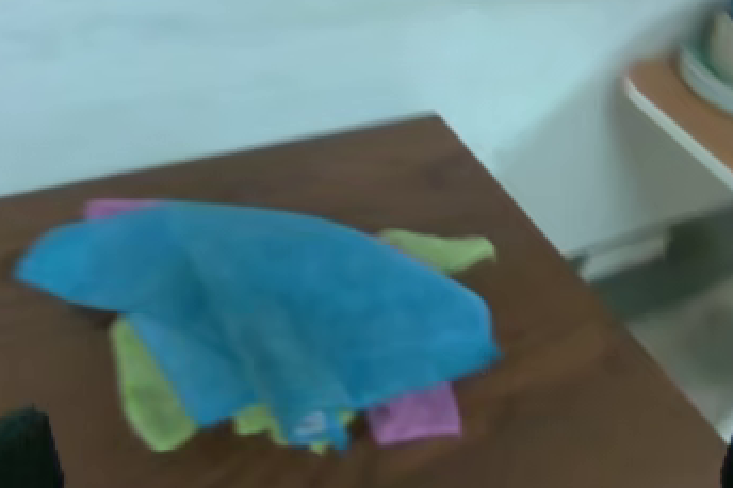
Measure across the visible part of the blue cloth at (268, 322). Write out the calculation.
True span: about 36.1 cm
Edges: (17, 275), (485, 364)
Span in pixels = sqrt((485 - 17)^2 + (364 - 275)^2) = 476 px
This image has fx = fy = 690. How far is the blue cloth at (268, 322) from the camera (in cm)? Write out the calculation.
Depth = focal length * true span / span in pixels = 690 * 36.1 / 476 = 52.3 cm
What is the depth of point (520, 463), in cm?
49.6
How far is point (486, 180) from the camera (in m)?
0.71
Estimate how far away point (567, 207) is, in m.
1.11
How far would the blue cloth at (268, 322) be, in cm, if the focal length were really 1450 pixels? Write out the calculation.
Depth = focal length * true span / span in pixels = 1450 * 36.1 / 476 = 110.0 cm
